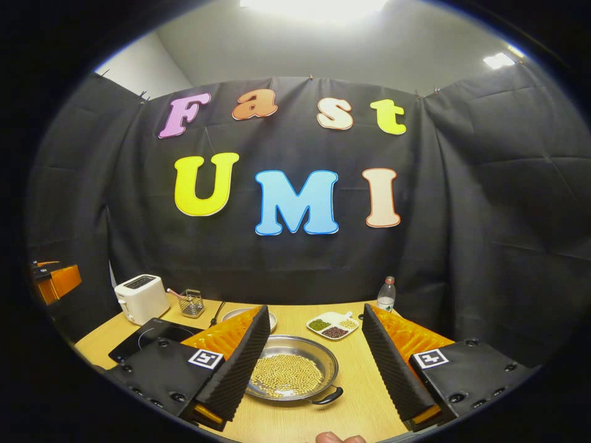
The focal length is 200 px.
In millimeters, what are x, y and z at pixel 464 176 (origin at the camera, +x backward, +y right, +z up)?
(-632, 756, 245)

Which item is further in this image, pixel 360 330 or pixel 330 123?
pixel 330 123

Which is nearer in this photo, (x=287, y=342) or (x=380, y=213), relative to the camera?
(x=287, y=342)

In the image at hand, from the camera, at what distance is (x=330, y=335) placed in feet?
1.74

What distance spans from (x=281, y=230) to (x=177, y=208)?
50.3cm

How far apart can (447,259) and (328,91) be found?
1.12m

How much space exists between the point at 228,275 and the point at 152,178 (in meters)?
0.67

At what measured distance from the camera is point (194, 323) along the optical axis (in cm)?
57.2

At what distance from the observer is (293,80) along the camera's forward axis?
80.3 centimetres

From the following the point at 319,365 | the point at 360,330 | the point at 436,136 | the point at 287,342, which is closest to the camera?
the point at 319,365

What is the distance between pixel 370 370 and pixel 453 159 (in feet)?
3.42

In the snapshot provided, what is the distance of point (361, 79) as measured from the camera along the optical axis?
837 mm

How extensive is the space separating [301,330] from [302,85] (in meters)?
1.25

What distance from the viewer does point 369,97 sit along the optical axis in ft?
2.71

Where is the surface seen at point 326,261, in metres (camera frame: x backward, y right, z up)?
(-0.825, 0.132, -0.194)

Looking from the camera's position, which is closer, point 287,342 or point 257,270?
point 287,342

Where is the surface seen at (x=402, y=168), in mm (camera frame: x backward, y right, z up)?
(-832, 513, 298)

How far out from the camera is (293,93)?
0.81m

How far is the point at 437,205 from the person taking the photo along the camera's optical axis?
773 mm

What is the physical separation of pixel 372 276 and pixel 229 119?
1.08m

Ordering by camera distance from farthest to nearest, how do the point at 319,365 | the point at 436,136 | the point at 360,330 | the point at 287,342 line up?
the point at 436,136, the point at 360,330, the point at 287,342, the point at 319,365

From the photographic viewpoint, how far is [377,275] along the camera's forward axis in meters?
0.83

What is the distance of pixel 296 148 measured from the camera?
2.666 feet
